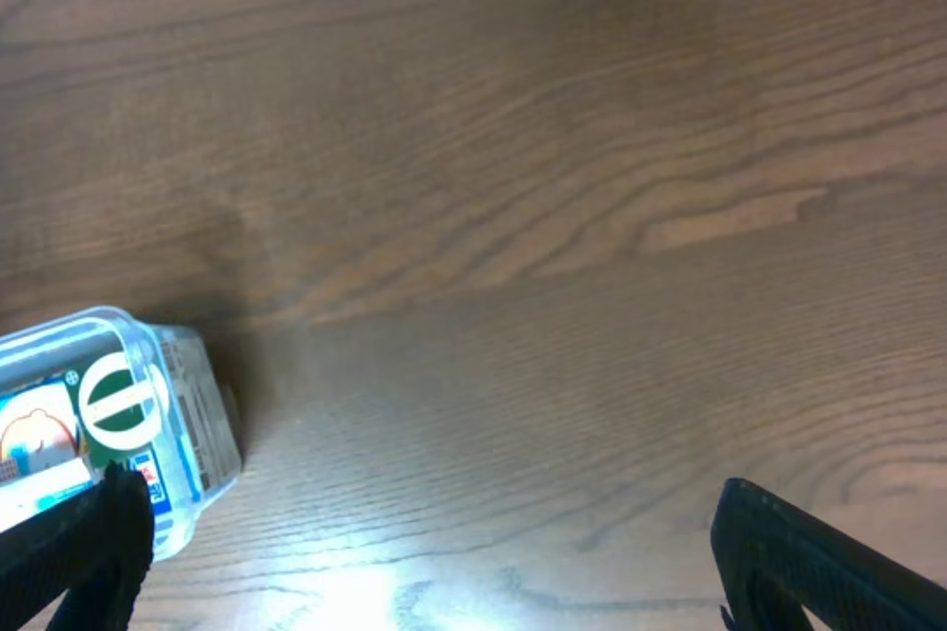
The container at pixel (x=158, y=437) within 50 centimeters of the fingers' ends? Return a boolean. true
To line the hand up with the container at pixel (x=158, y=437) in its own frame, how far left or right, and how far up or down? 14.4 centimeters left, then 11.1 centimeters down
